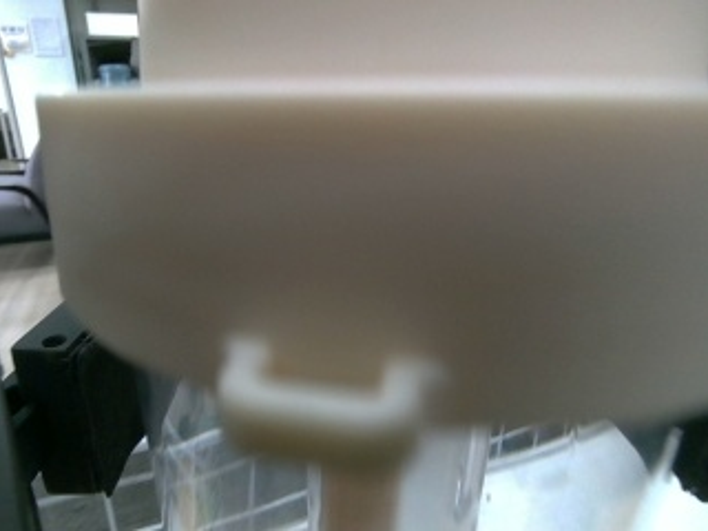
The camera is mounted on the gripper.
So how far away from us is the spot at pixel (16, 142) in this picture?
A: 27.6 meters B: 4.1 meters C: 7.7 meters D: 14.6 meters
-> B: 4.1 meters
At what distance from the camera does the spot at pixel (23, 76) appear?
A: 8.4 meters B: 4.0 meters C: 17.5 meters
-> B: 4.0 meters
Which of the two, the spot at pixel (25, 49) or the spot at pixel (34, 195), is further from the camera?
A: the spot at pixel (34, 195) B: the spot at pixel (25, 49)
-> B: the spot at pixel (25, 49)
